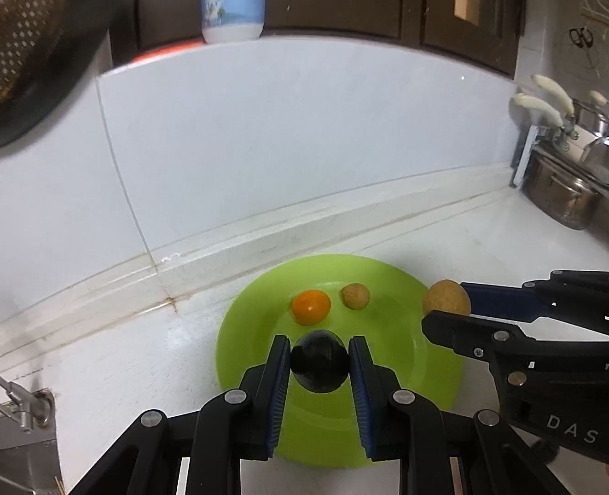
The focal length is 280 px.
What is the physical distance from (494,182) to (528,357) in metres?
0.56

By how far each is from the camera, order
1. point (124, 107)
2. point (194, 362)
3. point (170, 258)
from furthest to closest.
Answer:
point (170, 258), point (194, 362), point (124, 107)

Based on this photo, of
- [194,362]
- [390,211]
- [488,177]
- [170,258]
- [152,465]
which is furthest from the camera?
[488,177]

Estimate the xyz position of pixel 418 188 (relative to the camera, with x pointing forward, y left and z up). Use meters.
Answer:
(0.396, -0.169, 0.092)

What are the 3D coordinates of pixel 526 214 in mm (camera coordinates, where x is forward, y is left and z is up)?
(442, -448, 78)

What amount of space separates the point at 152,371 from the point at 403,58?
0.43 meters

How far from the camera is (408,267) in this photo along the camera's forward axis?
0.33 m

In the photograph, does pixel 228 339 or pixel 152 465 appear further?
pixel 228 339

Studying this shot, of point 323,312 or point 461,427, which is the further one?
point 323,312

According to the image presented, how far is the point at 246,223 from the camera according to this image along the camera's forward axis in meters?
0.31

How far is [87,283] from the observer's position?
24.2 centimetres

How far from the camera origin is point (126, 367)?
22.8 centimetres

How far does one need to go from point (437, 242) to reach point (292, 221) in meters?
0.21

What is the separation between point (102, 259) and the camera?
241 millimetres

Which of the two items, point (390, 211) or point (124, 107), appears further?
point (390, 211)

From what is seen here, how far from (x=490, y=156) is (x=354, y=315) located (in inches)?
17.72

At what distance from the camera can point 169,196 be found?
24.8 centimetres

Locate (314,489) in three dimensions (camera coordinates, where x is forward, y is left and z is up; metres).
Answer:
(0.150, -0.004, -0.175)

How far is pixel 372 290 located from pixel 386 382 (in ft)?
0.68

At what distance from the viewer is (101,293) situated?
0.815 ft

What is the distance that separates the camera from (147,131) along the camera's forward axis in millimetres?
202

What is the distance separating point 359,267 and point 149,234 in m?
0.23

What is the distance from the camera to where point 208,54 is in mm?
187
